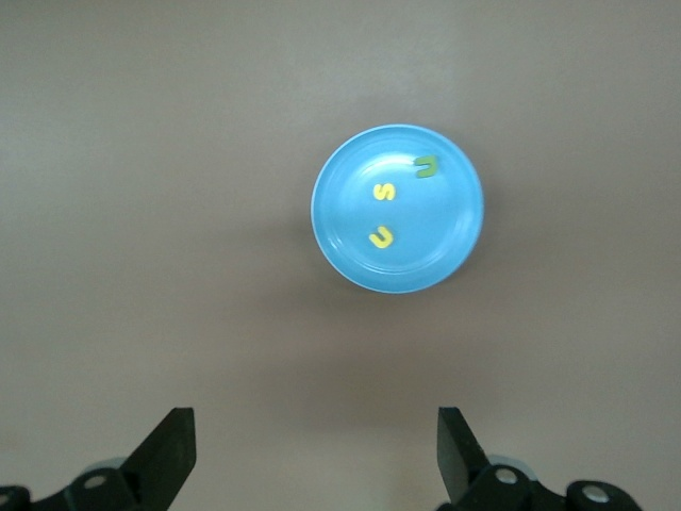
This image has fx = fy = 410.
Taking 62 cm as the threshold, is the point at (286, 64) beyond it from the camera?
a) Yes
b) No
b)
Find the depth of the point at (165, 46).
a) 140.2 cm
b) 81.1 cm
c) 46.9 cm
d) 242.5 cm
c)
Between the point at (342, 71) and the point at (642, 216), how far is it?
a) 39.0 cm
b) 19.9 cm
a)
What depth would a depth sensor at the camera report for the point at (342, 71)?
a) 46.4 cm
b) 84.0 cm
c) 25.7 cm
d) 151.9 cm
a)
Let me check the distance from the point at (626, 164) to the point at (586, 257).
a) 11.4 cm
b) 17.7 cm
a)
